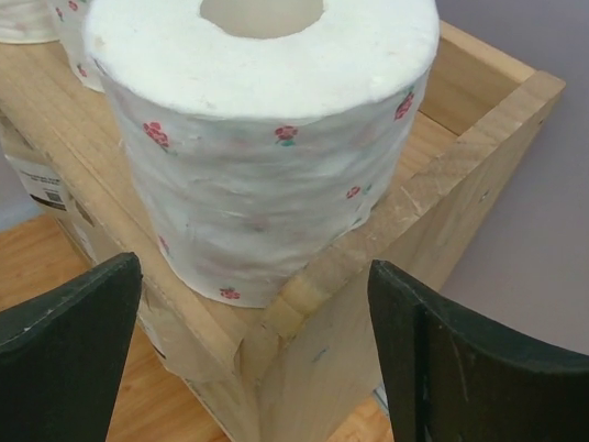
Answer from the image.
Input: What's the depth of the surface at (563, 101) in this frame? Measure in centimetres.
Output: 27.3 centimetres
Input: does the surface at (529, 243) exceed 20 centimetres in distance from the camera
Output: Yes
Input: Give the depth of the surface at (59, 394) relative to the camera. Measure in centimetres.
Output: 9.4 centimetres
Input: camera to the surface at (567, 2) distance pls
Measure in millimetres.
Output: 247 millimetres
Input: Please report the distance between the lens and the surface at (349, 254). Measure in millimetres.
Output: 166 millimetres
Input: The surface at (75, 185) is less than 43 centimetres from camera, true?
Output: Yes
